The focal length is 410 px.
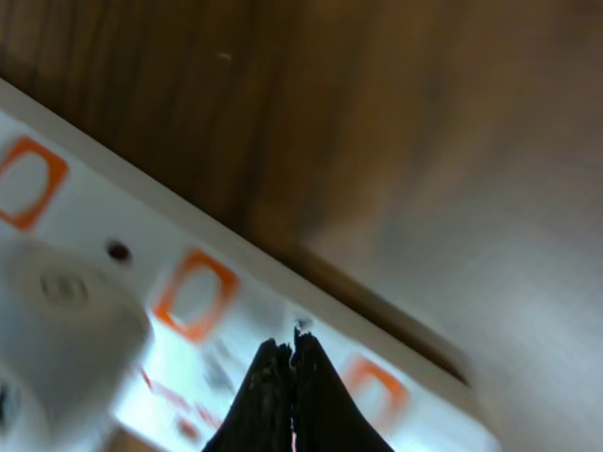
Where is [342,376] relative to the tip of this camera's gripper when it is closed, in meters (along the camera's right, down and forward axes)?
(0.017, 0.008, 0.022)

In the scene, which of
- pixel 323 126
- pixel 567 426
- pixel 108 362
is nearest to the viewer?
pixel 108 362

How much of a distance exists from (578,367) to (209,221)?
117 mm

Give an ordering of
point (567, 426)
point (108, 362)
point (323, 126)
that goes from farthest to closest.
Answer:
point (567, 426) > point (323, 126) > point (108, 362)

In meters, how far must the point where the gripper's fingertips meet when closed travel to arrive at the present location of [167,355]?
0.04

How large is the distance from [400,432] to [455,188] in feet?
0.23

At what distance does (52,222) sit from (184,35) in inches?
2.40

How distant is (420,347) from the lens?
0.13 metres

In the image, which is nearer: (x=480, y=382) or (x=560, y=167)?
(x=560, y=167)

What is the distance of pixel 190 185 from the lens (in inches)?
4.70

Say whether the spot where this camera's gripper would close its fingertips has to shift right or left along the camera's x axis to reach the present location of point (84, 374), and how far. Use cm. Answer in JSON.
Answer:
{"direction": "left", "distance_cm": 4.0}

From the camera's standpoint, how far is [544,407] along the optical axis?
0.13 metres

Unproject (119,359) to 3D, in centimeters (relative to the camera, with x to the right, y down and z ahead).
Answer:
(-4.1, 3.1, 9.0)

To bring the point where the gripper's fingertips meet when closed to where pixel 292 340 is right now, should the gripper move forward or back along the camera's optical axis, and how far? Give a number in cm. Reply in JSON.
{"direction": "forward", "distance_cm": 2.1}

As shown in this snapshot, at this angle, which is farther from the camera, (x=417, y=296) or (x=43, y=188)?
(x=417, y=296)

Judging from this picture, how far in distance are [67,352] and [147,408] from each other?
0.05 meters

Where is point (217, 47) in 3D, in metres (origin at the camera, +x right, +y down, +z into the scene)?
(-0.022, -0.047, 0.106)

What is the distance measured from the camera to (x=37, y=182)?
4.02 inches

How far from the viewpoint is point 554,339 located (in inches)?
4.81

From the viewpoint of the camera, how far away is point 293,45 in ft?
0.34

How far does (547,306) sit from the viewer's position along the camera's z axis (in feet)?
0.39

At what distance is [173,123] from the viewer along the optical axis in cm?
11.4

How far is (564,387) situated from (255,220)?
106 millimetres

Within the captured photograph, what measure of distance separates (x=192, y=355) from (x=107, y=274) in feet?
0.11

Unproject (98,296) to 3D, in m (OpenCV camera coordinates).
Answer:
(-0.047, 0.017, 0.092)

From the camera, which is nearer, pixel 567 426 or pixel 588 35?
pixel 588 35

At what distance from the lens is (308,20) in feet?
0.34
